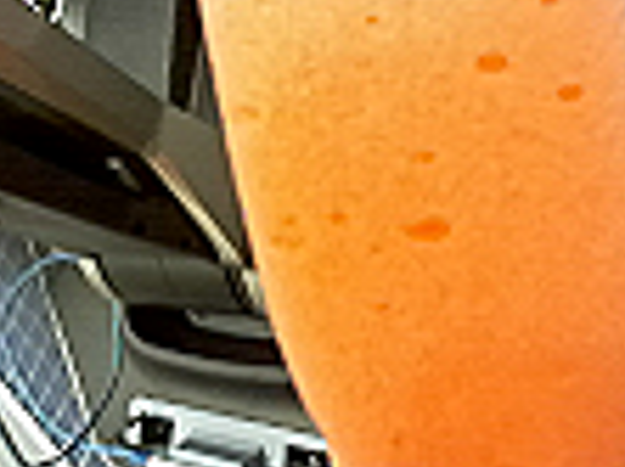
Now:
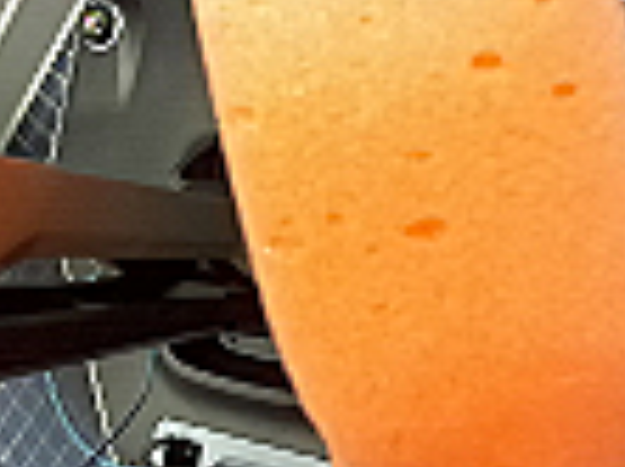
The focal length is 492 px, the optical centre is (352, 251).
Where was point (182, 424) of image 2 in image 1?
[154, 402]
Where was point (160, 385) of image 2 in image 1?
[129, 365]
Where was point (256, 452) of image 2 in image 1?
[221, 425]
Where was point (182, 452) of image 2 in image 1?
[155, 430]
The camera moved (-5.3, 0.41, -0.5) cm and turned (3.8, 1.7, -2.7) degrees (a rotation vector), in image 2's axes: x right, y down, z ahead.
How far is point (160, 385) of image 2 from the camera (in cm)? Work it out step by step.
In image 1: (129, 365)
Lens distortion: small
Corrected for the turn = (129, 365) rotated by (-3.8, -1.7, 2.7) degrees = (101, 390)
Parallax in x = 101 - 160 = -59 px
Pixels from centre = 101 - 352 = -251 px
Depth = (focal length * move right - pixels from centre * move ahead) / parallax = (492 * (-5.3) - (-251) * (-0.5)) / (-59) = (-2607.6 - 125.5) / (-59) = -2733.1 / (-59) = 46.3 cm
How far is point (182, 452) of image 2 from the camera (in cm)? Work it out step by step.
In image 1: (155, 430)
Lens distortion: small
Corrected for the turn = (155, 430) rotated by (-3.8, -1.7, 2.7) degrees = (123, 460)
Parallax in x = 123 - 182 = -59 px
Pixels from centre = 123 - 352 = -229 px
Depth = (focal length * move right - pixels from centre * move ahead) / parallax = (492 * (-5.3) - (-229) * (-0.5)) / (-59) = (-2607.6 - 114.5) / (-59) = -2722.1 / (-59) = 46.1 cm
